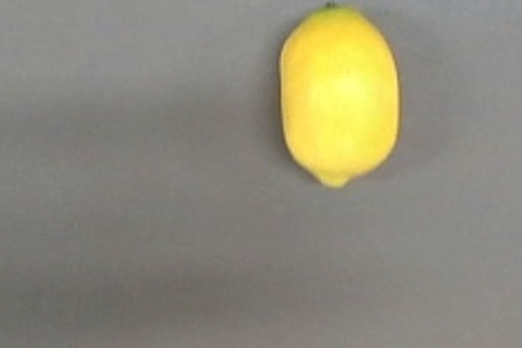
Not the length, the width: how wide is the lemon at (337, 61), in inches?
approximately 2.3 inches
